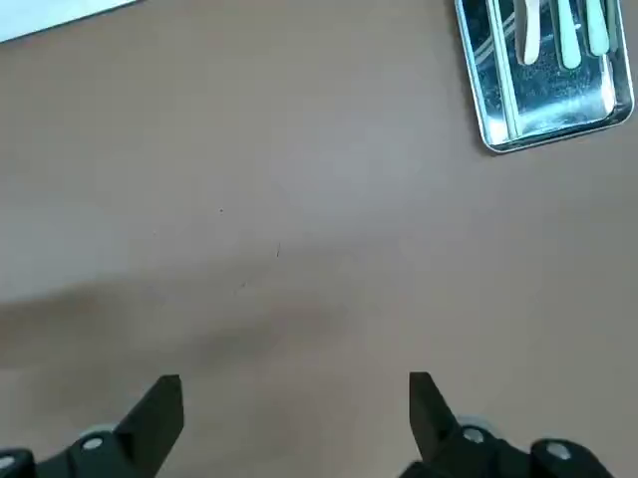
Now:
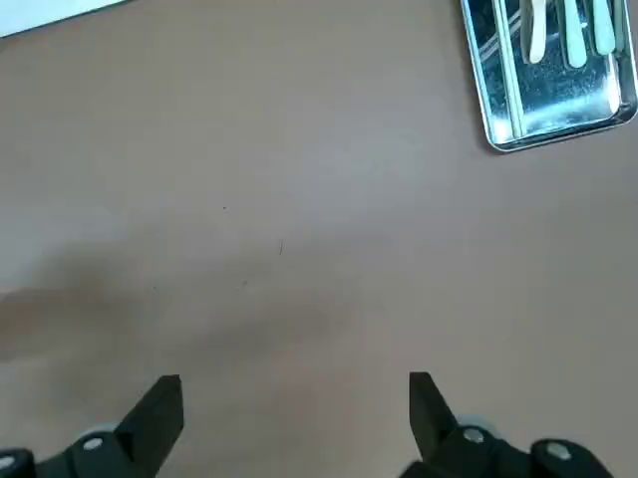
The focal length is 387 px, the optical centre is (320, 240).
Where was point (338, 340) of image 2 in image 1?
[336, 341]
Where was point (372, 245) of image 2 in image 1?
[369, 247]
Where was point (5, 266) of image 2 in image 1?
[5, 270]
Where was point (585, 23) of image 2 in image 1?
[579, 24]
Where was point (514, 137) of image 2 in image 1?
[510, 138]
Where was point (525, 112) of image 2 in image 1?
[520, 112]
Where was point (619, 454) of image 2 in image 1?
[619, 454]
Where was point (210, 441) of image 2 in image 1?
[210, 444]
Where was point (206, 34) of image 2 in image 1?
[203, 39]
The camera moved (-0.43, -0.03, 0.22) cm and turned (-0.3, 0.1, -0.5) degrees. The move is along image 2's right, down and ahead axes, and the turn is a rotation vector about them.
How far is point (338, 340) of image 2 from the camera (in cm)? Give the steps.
In image 1: (336, 341)
Lens distortion: small
With the camera's turn undone = (336, 341) rotated by (0.3, -0.1, 0.5) degrees = (334, 339)
Disparity in x = 334 - 338 = -4 px, too small to triangulate
Estimated depth ~ 54.7 cm
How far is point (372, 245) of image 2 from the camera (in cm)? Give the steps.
In image 1: (369, 247)
Lens distortion: small
With the camera's turn undone = (369, 247) rotated by (0.3, -0.1, 0.5) degrees = (368, 245)
Disparity in x = 368 - 372 = -4 px, too small to triangulate
Estimated depth ~ 53.2 cm
